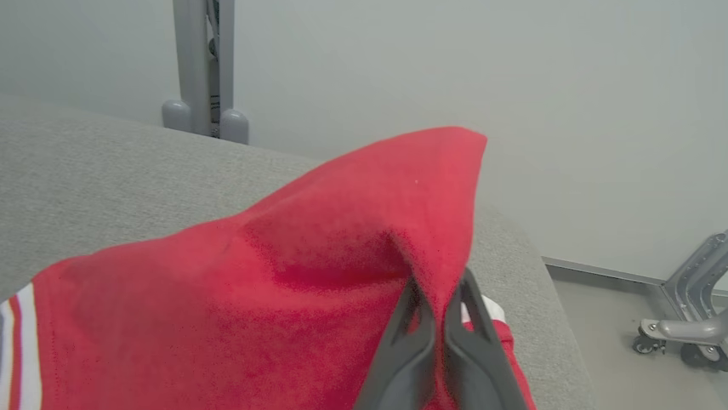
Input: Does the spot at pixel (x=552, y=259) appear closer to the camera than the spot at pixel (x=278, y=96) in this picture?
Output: No
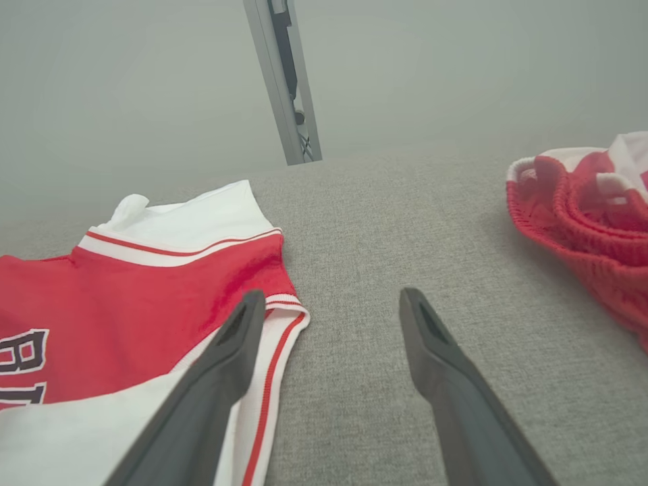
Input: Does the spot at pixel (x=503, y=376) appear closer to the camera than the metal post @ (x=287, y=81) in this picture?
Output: Yes
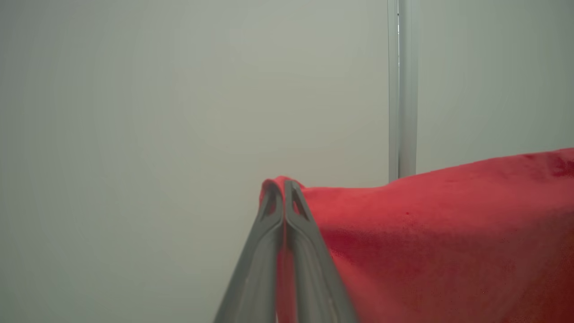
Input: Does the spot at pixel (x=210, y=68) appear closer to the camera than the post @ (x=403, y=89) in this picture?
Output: Yes
